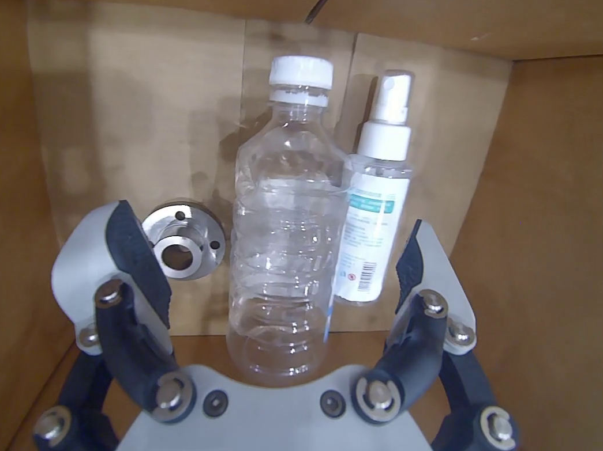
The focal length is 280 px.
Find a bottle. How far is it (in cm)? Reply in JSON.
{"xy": [381, 175], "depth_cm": 15.5}
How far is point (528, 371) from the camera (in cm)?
15.9
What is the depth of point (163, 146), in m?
0.170
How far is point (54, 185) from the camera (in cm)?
16.9
